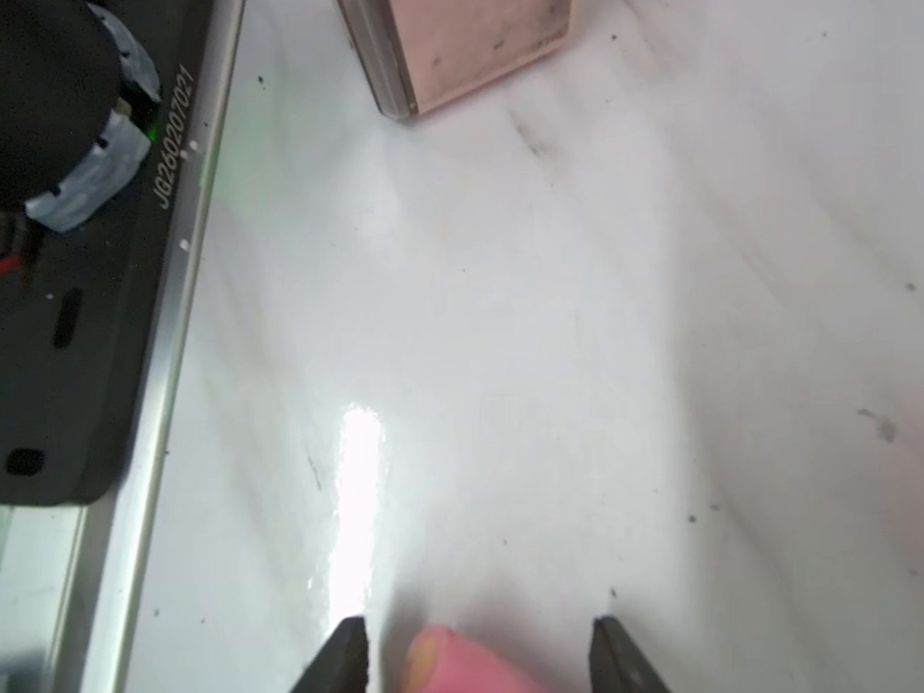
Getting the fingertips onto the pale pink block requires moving 2 millimeters left, 103 millimeters up and 75 millimeters forward.
